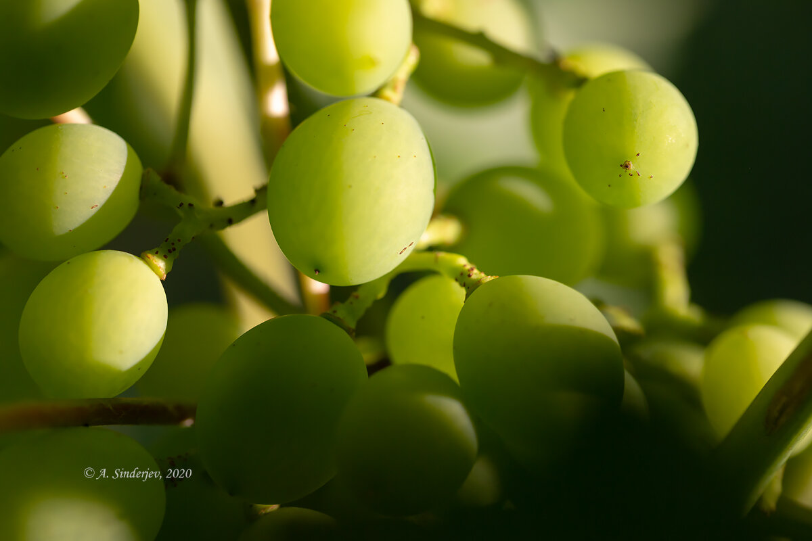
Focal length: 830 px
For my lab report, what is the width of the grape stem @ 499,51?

Around 2 millimetres.

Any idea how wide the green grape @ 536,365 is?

Around 16 millimetres.

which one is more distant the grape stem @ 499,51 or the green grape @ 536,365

The grape stem.

